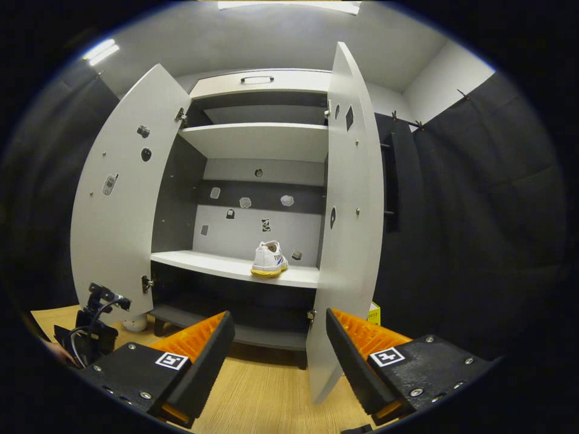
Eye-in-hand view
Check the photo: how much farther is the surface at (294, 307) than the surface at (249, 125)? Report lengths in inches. about 5.7 inches
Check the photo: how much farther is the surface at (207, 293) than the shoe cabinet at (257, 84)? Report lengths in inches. about 6.8 inches
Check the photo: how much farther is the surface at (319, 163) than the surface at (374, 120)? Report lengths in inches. about 22.0 inches
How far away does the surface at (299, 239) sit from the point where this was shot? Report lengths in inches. about 28.5 inches
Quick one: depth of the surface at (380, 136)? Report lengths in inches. about 35.7 inches
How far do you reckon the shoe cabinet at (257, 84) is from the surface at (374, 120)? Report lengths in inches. about 20.0 inches
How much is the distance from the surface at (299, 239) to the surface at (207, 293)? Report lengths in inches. about 17.5 inches
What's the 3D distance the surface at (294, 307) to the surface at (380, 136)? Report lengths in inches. about 41.2 inches
